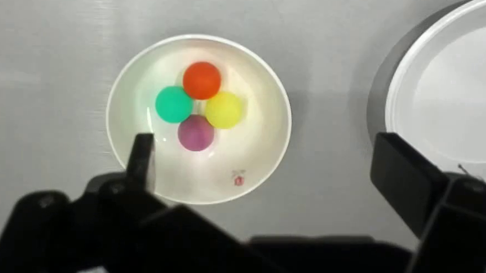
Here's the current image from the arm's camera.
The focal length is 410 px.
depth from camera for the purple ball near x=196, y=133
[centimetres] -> Roughly 42.5cm.
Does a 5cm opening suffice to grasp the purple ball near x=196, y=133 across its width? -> Yep
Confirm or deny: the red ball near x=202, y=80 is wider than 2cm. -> Yep
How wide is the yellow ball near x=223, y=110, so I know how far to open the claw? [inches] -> 1.6in or so.
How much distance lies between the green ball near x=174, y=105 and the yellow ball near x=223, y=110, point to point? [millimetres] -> I'd say 51mm.
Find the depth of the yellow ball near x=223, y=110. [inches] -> Looks like 16.3in.
